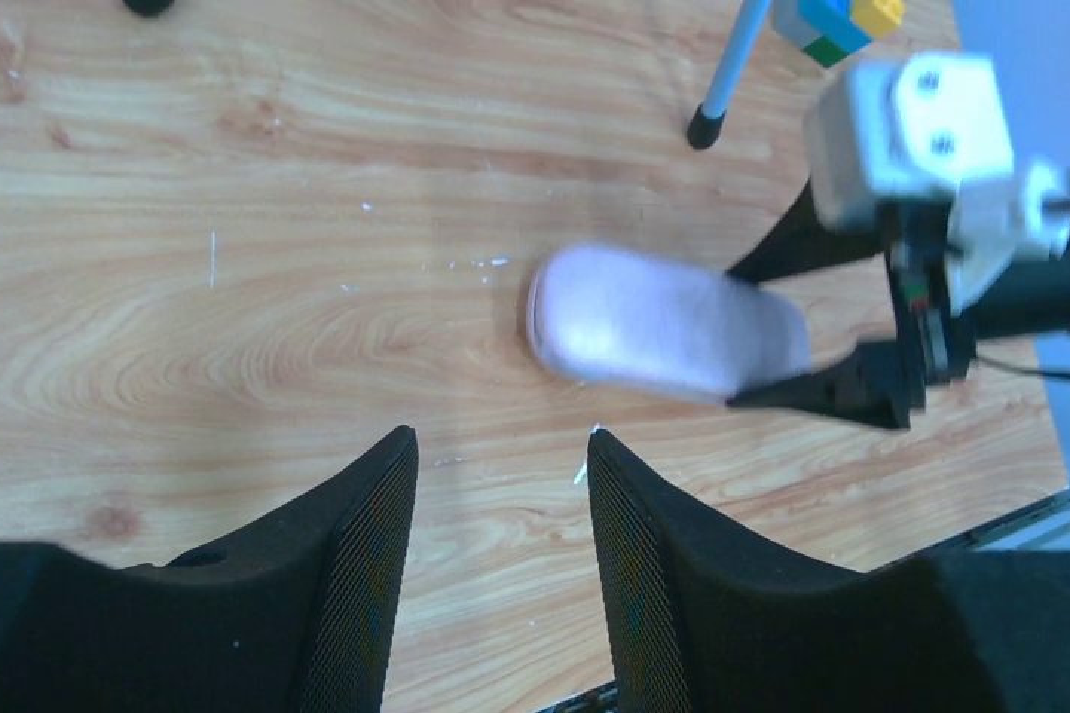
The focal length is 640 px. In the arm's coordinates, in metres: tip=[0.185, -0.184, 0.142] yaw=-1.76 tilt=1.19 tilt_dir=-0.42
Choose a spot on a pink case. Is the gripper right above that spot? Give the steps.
Pink case: at (645, 323)
Going straight down, the gripper lands at: (338, 478)
Offset right in the picture ≈ 0.126 m
Offset up in the picture ≈ 0.076 m
Picture right, in the arm's axes = (cos(yaw), sin(yaw)) = (cos(-1.76), sin(-1.76)) = (-0.188, -0.982)
Picture up, in the arm's axes = (-sin(yaw), cos(yaw)) = (0.982, -0.188)
Move = offset right × picture right + offset up × picture up = 0.126 × (-0.188, -0.982) + 0.076 × (0.982, -0.188) = (0.051, -0.138) m
Target = tip + move = (0.185, -0.184) + (0.051, -0.138) = (0.236, -0.322) m
Length of the move = √(0.051² + (-0.138)²) = 0.147 m
Lined up (within 0.02 m)? 0.147 ≥ 0.02, so no
